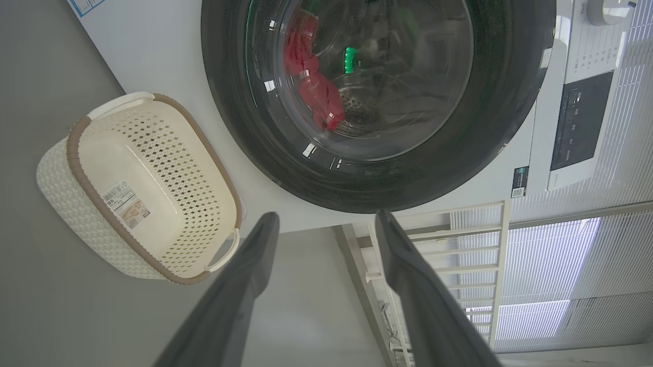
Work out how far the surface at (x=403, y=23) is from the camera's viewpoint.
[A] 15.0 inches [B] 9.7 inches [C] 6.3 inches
A
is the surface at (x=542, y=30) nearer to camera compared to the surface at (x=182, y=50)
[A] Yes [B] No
A
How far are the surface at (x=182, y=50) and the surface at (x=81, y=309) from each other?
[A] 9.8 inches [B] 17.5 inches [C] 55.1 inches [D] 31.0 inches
B
